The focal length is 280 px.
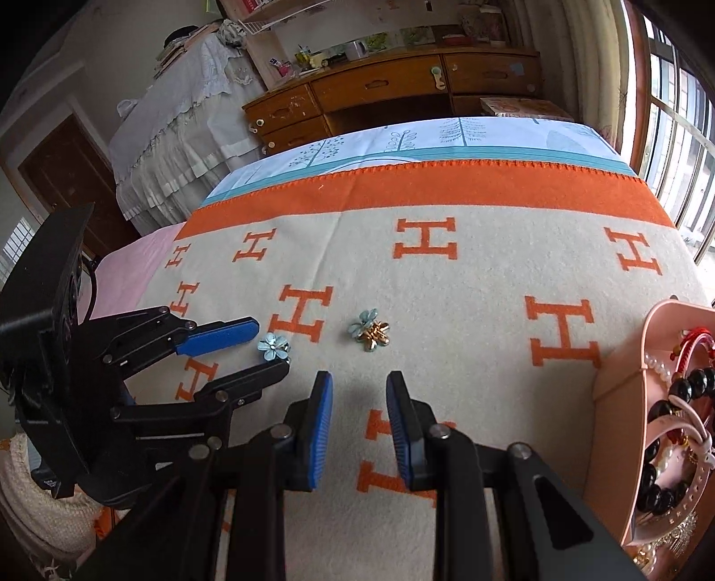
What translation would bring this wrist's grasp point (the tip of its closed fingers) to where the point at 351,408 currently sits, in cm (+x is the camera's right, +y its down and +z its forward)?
(-0.5, 1.8, 1.3)

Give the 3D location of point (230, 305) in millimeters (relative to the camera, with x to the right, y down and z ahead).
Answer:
(-113, -3, 224)

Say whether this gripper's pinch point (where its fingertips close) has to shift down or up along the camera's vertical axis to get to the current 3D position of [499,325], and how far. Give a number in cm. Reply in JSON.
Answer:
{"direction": "up", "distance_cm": 2.7}

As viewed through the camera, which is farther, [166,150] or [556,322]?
[166,150]

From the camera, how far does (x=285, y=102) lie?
2.752ft

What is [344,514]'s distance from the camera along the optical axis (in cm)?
11.0

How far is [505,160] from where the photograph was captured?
21.6 centimetres

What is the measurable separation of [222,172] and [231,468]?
1401mm

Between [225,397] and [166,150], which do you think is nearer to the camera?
[225,397]

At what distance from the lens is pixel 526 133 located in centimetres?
24.1

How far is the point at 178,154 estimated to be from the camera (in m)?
1.035

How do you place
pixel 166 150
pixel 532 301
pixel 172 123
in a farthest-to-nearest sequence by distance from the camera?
pixel 166 150
pixel 172 123
pixel 532 301

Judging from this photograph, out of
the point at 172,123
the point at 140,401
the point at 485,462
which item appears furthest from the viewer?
the point at 172,123

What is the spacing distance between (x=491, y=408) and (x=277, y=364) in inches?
4.75

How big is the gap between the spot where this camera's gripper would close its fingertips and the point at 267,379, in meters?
0.059

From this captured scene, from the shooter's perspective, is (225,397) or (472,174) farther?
(472,174)

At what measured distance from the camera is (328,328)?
0.576ft

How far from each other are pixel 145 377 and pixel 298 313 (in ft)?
0.648

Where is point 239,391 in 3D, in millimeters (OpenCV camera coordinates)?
(-65, 45, 135)

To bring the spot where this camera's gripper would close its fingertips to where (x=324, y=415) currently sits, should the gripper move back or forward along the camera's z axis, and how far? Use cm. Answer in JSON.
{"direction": "back", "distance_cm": 3.8}

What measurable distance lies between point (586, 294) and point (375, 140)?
320 mm

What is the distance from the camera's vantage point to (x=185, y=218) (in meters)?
1.381

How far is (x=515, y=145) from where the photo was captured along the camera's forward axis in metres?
0.230

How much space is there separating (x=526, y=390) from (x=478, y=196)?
16.0 centimetres

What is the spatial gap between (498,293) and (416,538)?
0.142m

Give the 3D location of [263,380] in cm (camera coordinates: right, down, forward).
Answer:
(-5.5, 4.2, 14.8)

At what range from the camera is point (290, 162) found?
0.373 metres
